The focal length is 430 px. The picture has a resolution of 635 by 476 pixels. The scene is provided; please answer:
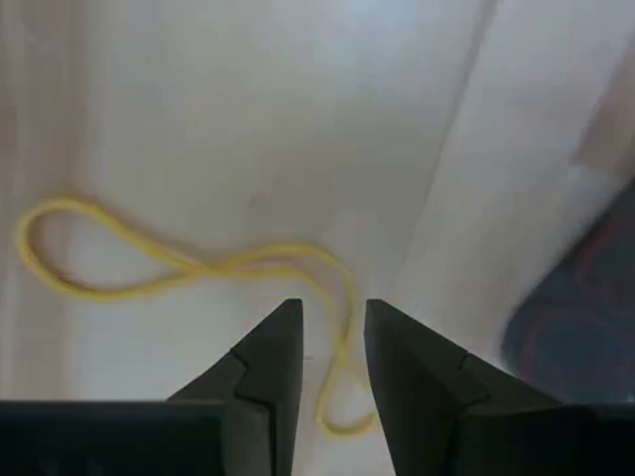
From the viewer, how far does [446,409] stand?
0.209ft

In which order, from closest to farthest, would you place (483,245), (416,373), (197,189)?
(416,373) → (197,189) → (483,245)

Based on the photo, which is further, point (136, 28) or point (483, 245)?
point (483, 245)

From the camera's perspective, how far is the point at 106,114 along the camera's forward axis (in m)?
0.11

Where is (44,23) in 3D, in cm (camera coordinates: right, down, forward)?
(-6.3, -5.0, 9.6)

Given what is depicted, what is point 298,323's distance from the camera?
9.1 centimetres

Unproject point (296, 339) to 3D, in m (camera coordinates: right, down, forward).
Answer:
(-0.004, 0.020, 0.084)

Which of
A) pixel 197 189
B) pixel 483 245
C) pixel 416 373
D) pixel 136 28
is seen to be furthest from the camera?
pixel 483 245

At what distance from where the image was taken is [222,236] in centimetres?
12.9

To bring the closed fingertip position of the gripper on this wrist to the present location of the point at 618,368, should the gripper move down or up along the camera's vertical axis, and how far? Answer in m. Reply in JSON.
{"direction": "down", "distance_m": 0.030}

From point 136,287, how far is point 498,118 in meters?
0.12

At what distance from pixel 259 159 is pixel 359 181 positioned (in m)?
0.03

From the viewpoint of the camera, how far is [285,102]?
0.12m

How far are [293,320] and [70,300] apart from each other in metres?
0.08

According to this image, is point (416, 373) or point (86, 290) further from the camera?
point (86, 290)

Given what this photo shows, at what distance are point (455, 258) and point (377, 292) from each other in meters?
0.03

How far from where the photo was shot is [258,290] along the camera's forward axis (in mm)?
140

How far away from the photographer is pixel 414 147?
13.0 cm

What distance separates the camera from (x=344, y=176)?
12.9 cm

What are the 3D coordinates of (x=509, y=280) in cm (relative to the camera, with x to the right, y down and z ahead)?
(7.0, 1.6, 16.1)

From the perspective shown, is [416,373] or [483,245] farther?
[483,245]

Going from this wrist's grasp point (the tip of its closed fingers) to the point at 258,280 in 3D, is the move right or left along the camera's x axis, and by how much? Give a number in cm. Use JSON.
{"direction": "left", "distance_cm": 2.4}

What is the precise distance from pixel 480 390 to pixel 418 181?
0.271 ft

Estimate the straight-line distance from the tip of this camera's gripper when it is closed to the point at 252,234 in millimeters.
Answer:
38

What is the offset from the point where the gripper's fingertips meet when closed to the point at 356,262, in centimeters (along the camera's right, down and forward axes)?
(0.8, -1.1, 3.4)

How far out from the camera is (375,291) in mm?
151

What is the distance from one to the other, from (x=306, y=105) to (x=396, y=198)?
4.1 cm
